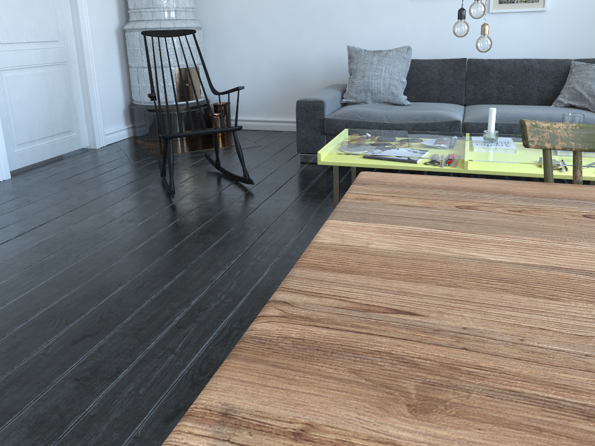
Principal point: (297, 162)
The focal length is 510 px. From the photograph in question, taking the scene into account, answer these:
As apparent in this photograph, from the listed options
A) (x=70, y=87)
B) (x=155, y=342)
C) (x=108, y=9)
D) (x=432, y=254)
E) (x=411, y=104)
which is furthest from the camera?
(x=108, y=9)

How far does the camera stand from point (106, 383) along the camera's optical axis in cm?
151

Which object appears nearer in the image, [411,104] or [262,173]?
[262,173]

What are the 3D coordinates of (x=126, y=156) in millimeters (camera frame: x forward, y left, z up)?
(4234, 1416, 46)

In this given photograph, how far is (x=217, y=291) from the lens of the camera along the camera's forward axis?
201 cm

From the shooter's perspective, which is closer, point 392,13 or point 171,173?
point 171,173

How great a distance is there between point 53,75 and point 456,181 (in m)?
3.97

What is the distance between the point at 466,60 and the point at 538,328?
387 cm

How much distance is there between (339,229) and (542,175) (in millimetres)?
1780

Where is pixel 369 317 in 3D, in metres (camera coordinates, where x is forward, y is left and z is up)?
(0.52, -0.07, -0.16)

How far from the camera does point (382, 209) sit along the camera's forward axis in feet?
2.69

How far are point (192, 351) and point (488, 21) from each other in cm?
371

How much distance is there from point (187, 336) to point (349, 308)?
4.37ft

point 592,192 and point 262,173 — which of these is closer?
point 592,192

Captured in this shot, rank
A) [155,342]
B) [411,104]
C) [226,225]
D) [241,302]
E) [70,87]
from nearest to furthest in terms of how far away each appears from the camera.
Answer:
[155,342] → [241,302] → [226,225] → [411,104] → [70,87]

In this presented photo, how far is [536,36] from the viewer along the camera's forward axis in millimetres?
4184

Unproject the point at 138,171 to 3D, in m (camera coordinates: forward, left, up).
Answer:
(3.77, 1.18, -0.07)

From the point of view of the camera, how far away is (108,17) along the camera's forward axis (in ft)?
15.2

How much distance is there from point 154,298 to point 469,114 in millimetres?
2593

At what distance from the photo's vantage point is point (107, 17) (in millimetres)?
4611

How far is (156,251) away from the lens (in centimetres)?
240

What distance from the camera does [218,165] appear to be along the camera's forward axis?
12.0 feet

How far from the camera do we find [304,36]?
15.7ft
